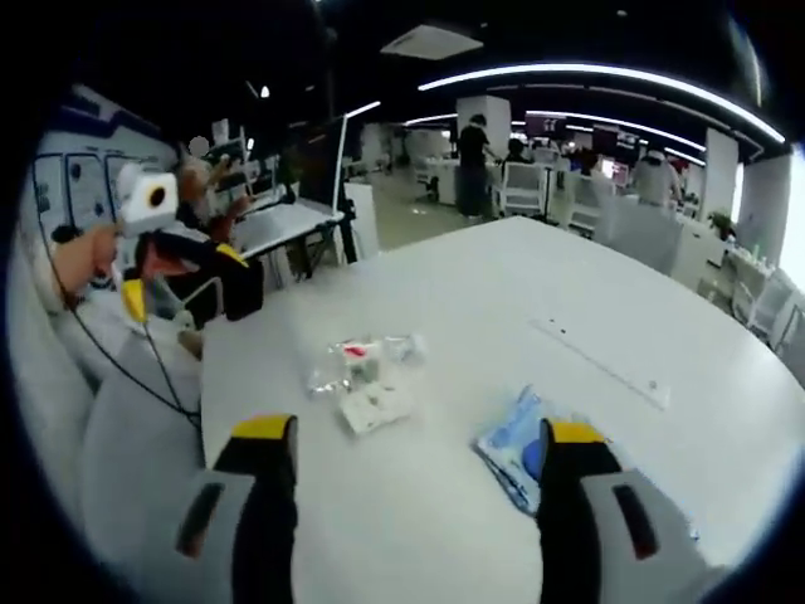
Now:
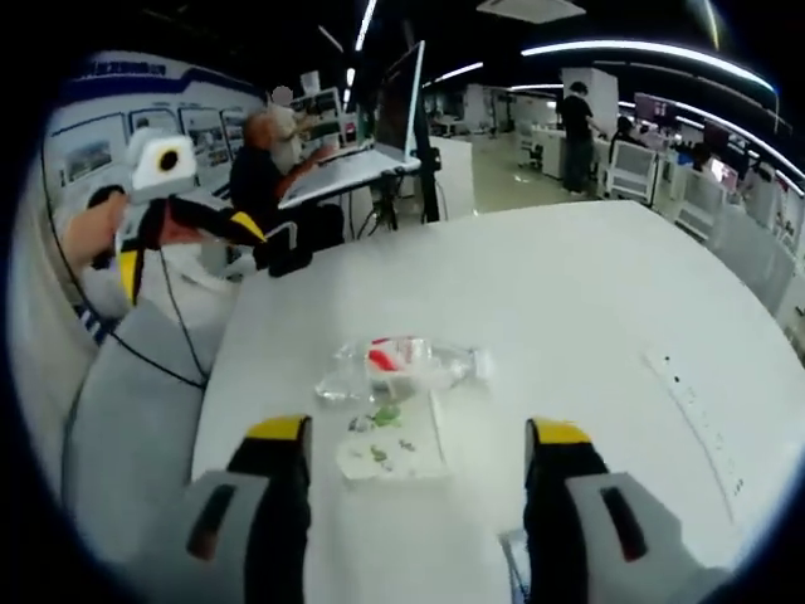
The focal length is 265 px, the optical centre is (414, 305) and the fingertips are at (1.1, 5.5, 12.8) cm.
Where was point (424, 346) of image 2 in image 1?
[380, 339]
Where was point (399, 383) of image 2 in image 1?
[370, 363]
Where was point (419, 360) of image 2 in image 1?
[379, 347]
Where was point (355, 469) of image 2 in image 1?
[355, 414]
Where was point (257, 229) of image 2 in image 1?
[241, 259]
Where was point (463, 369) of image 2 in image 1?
[406, 348]
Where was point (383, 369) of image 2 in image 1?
[357, 356]
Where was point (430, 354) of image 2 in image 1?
[386, 342]
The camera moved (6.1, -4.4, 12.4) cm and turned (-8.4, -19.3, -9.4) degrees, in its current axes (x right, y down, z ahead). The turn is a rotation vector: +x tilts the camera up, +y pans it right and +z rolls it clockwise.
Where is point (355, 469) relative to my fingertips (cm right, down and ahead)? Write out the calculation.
Match in image 1: (355, 414)
Lens distortion: too large to triangulate
Estimated depth ≈ 16.2 cm
Right of the camera ≈ -4.3 cm
Down from the camera ≈ 12.0 cm
Offset = (right, down, depth) - fingertips = (-4.3, 12.0, 16.2) - (1.1, 5.5, 12.8) = (-5.4, 6.5, 3.4) cm
Would the fingertips close on that exact spot? no
